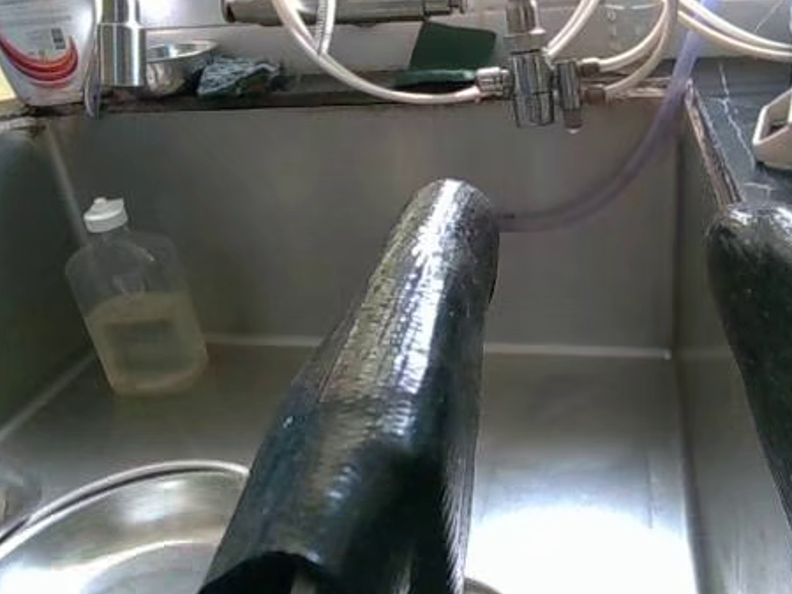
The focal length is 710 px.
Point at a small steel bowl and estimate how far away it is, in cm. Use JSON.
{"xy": [175, 64], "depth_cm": 56.3}
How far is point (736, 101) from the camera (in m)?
0.434
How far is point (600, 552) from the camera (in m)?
0.414
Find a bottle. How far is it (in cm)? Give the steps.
Position in the image: (124, 275)
Edge pixels: (84, 316), (182, 277)
Apparent span = √((182 − 84)² + (316 − 277)²) = 105 px
Physical span ≈ 8.1 cm
Distance = focal length × physical span ÷ apparent span = 710 × 8.1 ÷ 105 = 54.8 cm
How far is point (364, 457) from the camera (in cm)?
5.4
